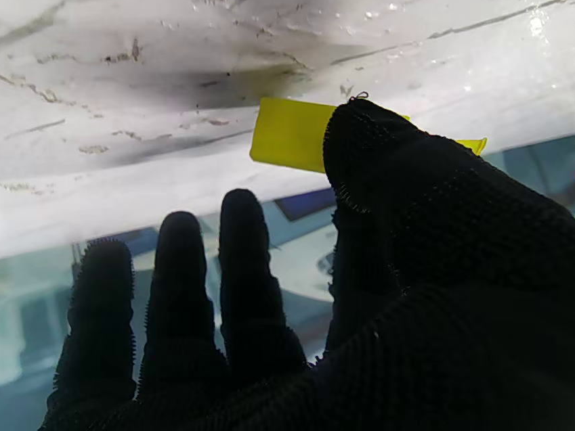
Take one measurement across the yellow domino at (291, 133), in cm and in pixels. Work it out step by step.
True span ≈ 2.0 cm
Edge pixels: (286, 166), (297, 101)
Span in pixels = √((297 - 286)² + (166 - 101)²) = 66 px
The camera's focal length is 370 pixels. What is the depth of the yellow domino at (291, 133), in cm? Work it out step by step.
Depth = focal length × true span / span in pixels = 370 × 2.0 / 66 = 11.2 cm
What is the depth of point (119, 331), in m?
0.129
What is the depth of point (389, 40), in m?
0.102
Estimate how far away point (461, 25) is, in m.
0.103
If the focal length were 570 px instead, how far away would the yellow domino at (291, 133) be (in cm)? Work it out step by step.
Depth = focal length × true span / span in pixels = 570 × 2.0 / 66 = 17.3 cm
